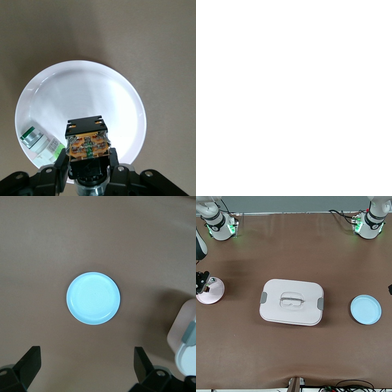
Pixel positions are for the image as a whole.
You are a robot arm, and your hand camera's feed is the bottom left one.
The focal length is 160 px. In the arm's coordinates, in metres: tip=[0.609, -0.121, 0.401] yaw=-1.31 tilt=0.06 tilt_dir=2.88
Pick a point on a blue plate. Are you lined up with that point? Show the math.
Blue plate: pixel (93, 298)
Going straight down, the gripper lands at: (97, 297)
Offset right in the picture: about -0.016 m
Offset up in the picture: about -0.004 m
Picture right, in the arm's axes = (cos(yaw), sin(yaw)) = (cos(-1.31), sin(-1.31)) = (0.258, -0.966)
Picture up, in the arm's axes = (-sin(yaw), cos(yaw)) = (0.966, 0.258)
Move = offset right * picture right + offset up * picture up = -0.016 * (0.258, -0.966) + (-0.004) * (0.966, 0.258) = (-0.008, 0.014) m
Target = tip + move = (0.609, -0.121) + (-0.008, 0.014) = (0.601, -0.107) m
Length of the move = sqrt((-0.008)^2 + 0.014^2) = 0.016 m
Lined up (within 0.02 m)? 0.016 < 0.02, so yes
